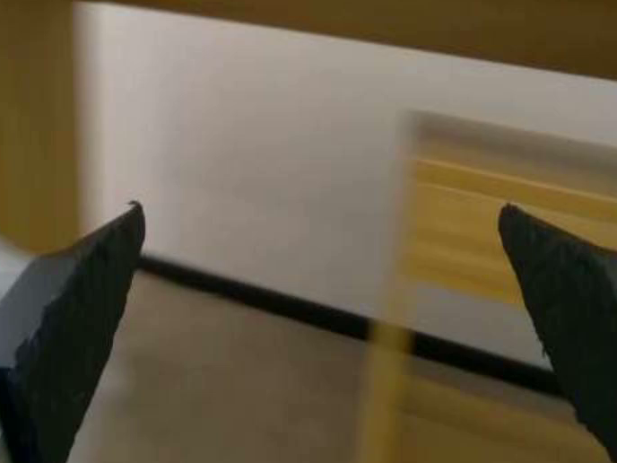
sensor-to-surface at x=583, y=458 distance ... 770 mm.
the surface at x=312, y=211 z distance from camera ... 1196 mm.
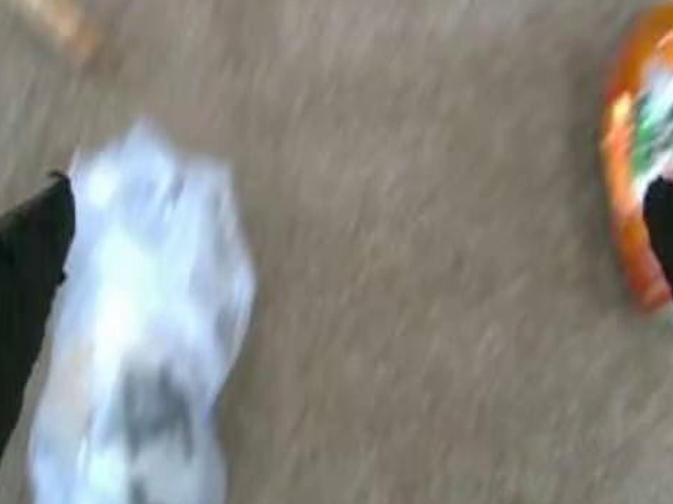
sensor-to-surface at x=262, y=129 distance ... 336 mm.
the surface at x=367, y=390 z distance from camera ... 318 mm.
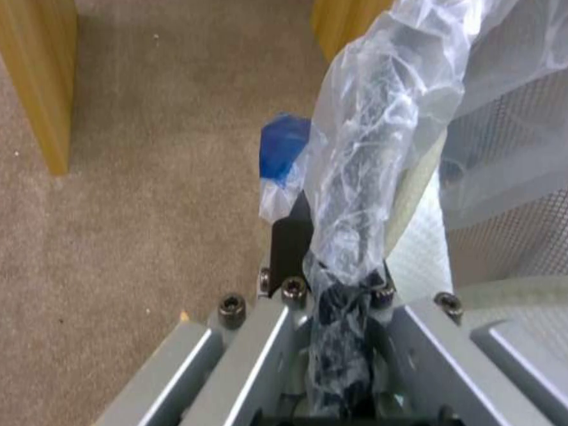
sensor-to-surface at x=72, y=224 distance ... 548 mm.
the surface at x=311, y=72 z distance from camera ... 921 mm.
